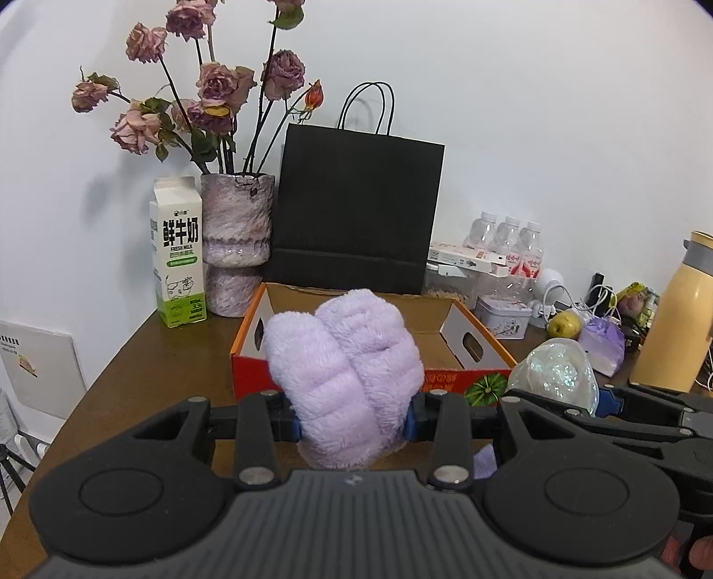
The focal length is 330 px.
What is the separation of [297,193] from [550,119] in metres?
0.588

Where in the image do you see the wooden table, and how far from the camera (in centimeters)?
(147, 379), 35.1 centimeters

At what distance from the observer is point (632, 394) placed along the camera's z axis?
0.142 metres

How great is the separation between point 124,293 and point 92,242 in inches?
5.49

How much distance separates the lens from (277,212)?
1.622 feet

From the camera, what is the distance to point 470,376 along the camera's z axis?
1.134ft

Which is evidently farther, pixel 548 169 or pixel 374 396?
pixel 548 169

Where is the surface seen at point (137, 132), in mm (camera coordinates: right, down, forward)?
(-275, -208, 316)

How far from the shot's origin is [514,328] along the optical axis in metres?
0.589

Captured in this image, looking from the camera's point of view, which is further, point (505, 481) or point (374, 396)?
point (374, 396)

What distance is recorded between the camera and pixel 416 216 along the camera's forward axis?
0.512 metres

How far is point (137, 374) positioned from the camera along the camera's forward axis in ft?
1.154

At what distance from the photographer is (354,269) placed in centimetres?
53.6

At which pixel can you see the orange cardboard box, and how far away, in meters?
(473,321), 0.485 meters

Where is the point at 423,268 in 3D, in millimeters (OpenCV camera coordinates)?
(115, -46, 544)

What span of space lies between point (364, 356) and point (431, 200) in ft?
1.441

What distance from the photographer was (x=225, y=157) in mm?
445

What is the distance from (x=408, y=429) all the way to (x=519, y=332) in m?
0.576

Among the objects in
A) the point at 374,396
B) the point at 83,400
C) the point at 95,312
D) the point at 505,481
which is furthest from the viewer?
the point at 95,312
